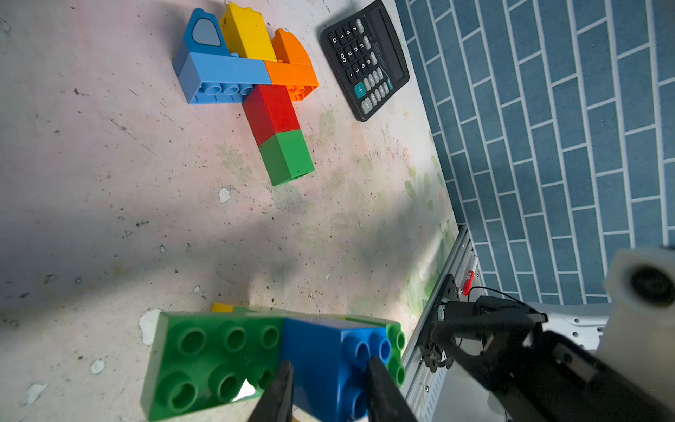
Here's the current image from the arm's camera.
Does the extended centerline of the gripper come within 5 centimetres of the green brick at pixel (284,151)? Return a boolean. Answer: False
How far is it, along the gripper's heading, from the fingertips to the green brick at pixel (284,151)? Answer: Approx. 0.153 metres
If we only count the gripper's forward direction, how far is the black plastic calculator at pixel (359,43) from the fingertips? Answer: Approx. 0.351 metres
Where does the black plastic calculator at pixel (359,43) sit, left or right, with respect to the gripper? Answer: Right
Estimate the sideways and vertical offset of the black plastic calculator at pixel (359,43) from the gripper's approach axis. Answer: Right by 0.044 metres, up by 0.155 metres
